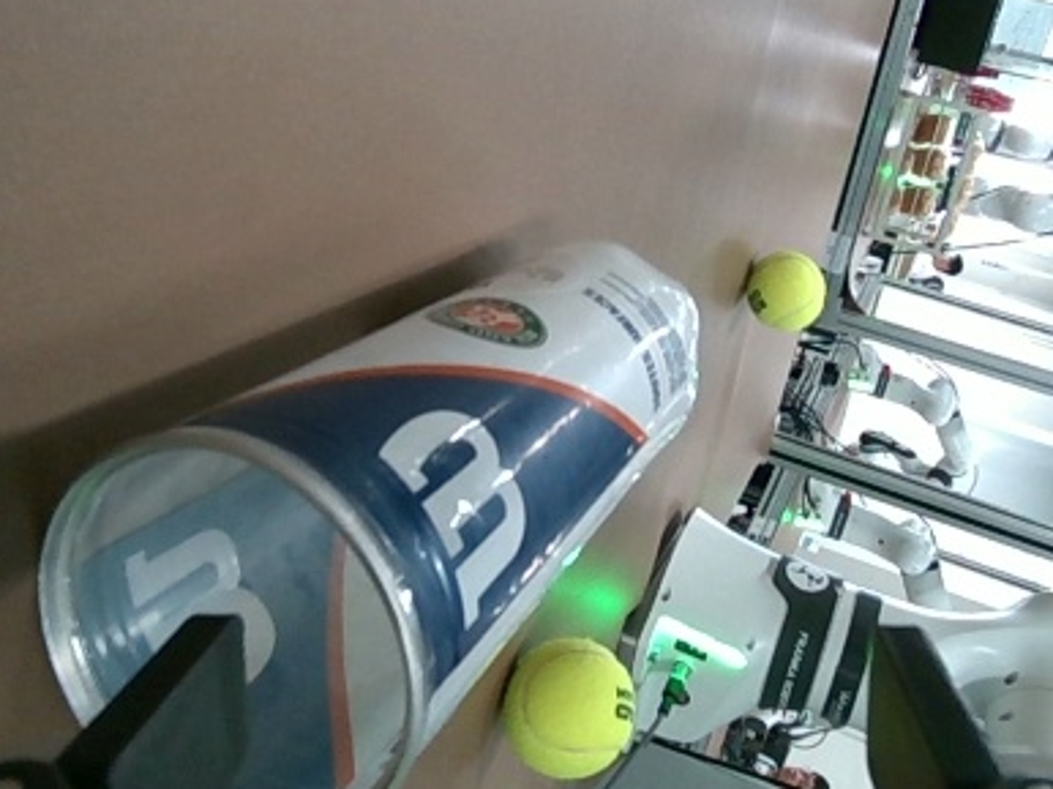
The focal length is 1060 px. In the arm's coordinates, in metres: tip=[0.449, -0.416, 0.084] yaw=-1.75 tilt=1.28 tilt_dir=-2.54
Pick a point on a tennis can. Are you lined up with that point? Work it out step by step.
Tennis can: at (386, 547)
Going straight down, the gripper lands at: (107, 498)
Offset right in the image ≈ 0.011 m
Offset up in the image ≈ -0.001 m
Image right, in the arm's axes = (cos(yaw), sin(yaw)) = (cos(-1.75), sin(-1.75)) = (-0.178, -0.984)
Image up, in the arm's axes = (-sin(yaw), cos(yaw)) = (0.984, -0.178)
Move = offset right × image right + offset up × image up = 0.011 × (-0.178, -0.984) + (-0.001) × (0.984, -0.178) = (-0.003, -0.011) m
Target = tip + move = (0.449, -0.416) + (-0.003, -0.011) = (0.446, -0.427) m
Distance to move = √((-0.003)² + (-0.011)²) = 0.011 m
Lined up (within 0.02 m)? 0.011 < 0.02, so yes
